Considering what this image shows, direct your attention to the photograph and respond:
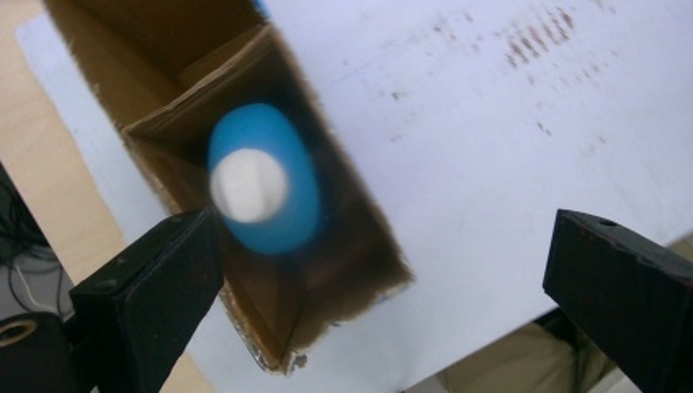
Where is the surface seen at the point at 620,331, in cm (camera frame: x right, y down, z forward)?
(5.7, 2.8, 7.3)

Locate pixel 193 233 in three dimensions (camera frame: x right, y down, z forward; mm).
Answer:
(-36, 8, 83)

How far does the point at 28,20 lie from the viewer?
1.131ft

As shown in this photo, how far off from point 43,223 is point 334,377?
1.107ft

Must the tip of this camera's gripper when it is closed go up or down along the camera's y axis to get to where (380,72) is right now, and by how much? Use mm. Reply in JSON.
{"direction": "up", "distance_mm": 126}

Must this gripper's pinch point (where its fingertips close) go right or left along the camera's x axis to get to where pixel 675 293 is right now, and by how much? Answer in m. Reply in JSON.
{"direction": "right", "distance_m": 0.047}

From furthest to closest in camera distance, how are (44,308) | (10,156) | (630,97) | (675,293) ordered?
(44,308), (10,156), (630,97), (675,293)

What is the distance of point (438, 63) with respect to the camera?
1.106 ft

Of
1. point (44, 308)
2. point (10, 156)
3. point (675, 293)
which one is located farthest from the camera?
point (44, 308)

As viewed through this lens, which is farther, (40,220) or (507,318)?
(40,220)

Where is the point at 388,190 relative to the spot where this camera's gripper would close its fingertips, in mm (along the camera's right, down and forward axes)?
(30, -14, 225)

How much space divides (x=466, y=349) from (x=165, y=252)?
0.333m

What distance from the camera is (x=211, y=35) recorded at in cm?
30.6

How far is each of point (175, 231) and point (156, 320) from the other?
0.021m

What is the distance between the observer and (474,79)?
33.6cm

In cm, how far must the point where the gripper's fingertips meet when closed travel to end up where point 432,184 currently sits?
23.6

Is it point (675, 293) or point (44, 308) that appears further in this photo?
point (44, 308)

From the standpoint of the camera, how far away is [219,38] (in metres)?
0.317

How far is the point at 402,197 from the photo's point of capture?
0.338 meters

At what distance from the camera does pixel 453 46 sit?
0.337 metres

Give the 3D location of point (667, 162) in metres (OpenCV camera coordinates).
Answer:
(0.305, -0.033, 0.335)

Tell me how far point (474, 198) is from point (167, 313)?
30.9 centimetres

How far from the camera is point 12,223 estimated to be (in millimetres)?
1002

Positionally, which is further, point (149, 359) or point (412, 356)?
point (412, 356)

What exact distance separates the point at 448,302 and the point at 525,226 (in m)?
0.102

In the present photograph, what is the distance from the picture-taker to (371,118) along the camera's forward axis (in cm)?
33.9
